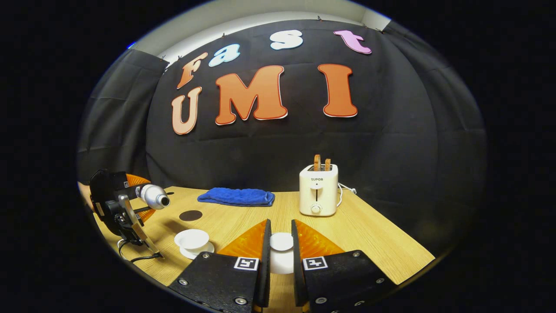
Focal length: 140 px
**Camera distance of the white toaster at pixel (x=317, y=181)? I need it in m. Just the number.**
0.38

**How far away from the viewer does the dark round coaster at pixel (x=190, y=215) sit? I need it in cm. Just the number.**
42

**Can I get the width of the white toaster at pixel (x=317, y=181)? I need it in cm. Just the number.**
11

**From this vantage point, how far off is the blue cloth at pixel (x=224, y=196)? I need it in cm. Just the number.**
58

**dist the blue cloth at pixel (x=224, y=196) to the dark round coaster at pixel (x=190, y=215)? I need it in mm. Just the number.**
199

